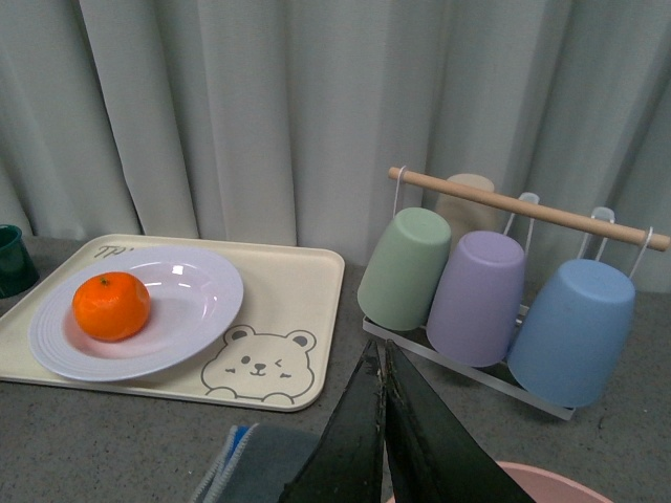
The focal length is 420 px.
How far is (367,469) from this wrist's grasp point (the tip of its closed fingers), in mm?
39

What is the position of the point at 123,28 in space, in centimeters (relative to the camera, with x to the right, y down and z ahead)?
(-23.0, -24.7, 44.8)

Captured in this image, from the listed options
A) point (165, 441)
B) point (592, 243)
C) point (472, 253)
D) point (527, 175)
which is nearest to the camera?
point (472, 253)

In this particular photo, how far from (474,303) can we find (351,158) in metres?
0.256

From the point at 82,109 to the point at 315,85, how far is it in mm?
295

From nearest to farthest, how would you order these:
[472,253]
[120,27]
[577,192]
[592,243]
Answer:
1. [472,253]
2. [592,243]
3. [120,27]
4. [577,192]

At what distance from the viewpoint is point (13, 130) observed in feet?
1.904

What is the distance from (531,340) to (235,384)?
0.279 metres

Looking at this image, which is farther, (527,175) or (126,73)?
(527,175)

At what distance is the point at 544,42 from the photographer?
1.431 ft

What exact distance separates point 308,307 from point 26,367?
0.305 m

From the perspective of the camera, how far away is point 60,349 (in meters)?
0.413

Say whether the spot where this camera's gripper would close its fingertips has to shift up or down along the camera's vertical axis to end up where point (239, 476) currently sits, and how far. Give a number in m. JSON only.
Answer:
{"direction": "down", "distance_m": 0.149}

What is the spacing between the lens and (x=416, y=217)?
38.2 cm

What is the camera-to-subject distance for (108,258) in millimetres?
560

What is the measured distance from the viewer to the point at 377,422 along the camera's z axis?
73 mm

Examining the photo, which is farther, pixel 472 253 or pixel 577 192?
pixel 577 192

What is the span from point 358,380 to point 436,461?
0.077 ft

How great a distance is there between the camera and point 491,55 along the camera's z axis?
0.453 m

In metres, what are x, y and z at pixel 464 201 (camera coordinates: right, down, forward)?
(0.132, -0.056, 0.427)

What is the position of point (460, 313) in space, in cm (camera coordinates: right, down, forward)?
(10.6, 4.9, 35.4)

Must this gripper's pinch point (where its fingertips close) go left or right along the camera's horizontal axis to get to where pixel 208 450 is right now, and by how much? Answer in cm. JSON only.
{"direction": "left", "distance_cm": 11.9}

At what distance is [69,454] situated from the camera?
1.167 feet

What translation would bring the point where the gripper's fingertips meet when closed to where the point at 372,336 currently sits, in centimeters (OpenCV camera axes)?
(3.4, 7.0, 38.1)

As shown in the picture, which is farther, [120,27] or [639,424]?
[120,27]

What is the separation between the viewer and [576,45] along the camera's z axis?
466 millimetres
